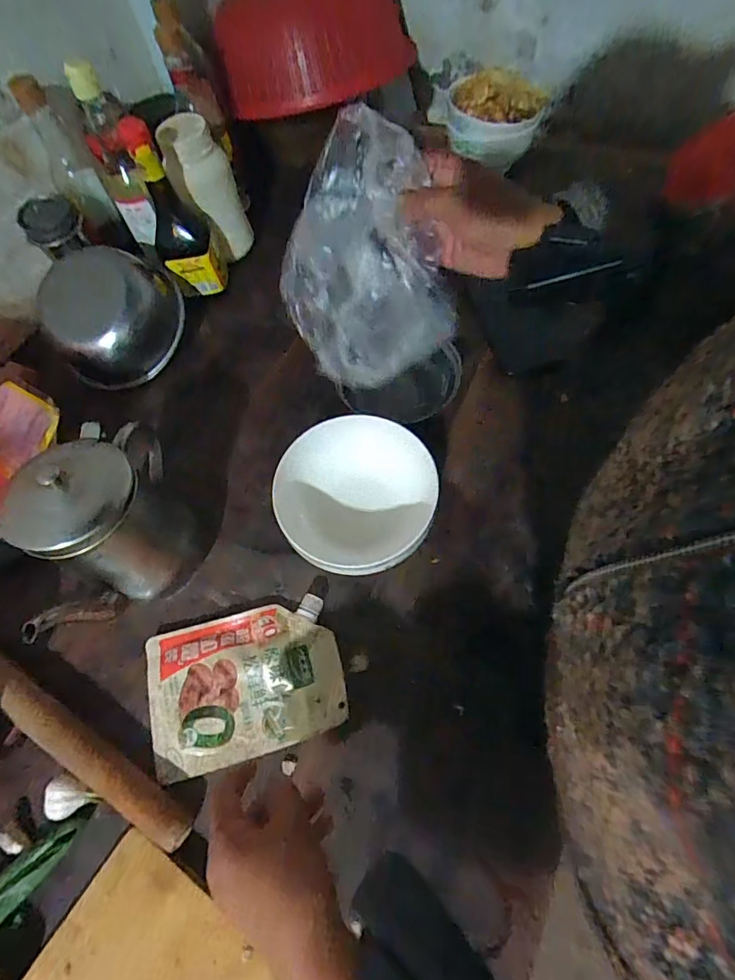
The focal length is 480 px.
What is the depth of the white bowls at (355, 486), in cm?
49.3
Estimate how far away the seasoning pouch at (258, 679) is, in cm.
44.0
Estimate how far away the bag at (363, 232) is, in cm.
36.7
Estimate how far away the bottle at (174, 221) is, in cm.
63.2
